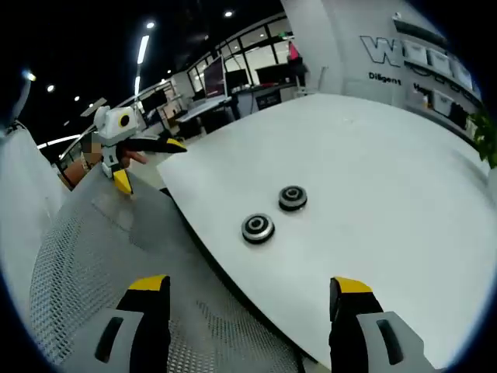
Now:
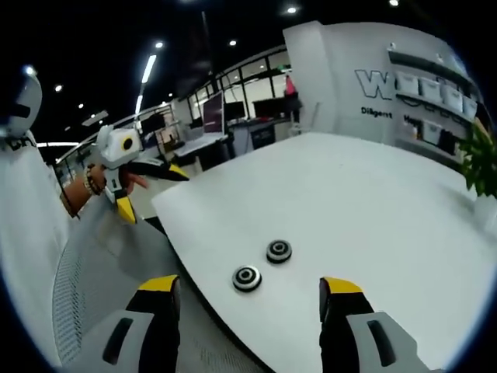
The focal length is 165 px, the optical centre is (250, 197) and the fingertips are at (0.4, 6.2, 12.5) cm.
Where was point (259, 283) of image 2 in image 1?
[271, 233]
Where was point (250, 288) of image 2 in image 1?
[261, 239]
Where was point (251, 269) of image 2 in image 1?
[262, 217]
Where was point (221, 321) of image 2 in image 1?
[232, 282]
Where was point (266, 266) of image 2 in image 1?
[278, 214]
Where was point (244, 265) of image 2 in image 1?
[254, 213]
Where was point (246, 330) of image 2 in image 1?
[258, 290]
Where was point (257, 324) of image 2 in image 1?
[270, 282]
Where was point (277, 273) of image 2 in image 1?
[290, 222]
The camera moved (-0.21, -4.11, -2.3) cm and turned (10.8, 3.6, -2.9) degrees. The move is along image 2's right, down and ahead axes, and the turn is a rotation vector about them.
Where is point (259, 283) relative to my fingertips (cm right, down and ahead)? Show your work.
Same point in image 1: (271, 233)
Lens distortion: too large to triangulate
Depth by eye ~ 22.5 cm
Right of the camera ~ 1.4 cm
Down from the camera ~ 12.9 cm
From the fingertips = (right, down, depth) - fingertips = (1.4, 12.9, 22.5) - (0.4, 6.2, 12.5) = (1.0, 6.7, 10.0) cm
Between the fingers? no
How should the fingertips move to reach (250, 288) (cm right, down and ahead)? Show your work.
Same point in image 1: (261, 239)
Lens distortion: too large to triangulate
Depth by eye ~ 21.7 cm
Right of the camera ~ 0.0 cm
Down from the camera ~ 13.4 cm
From the fingertips = (right, down, depth) - fingertips = (0.0, 13.4, 21.7) - (0.4, 6.2, 12.5) = (-0.4, 7.2, 9.2) cm
Between the fingers? no
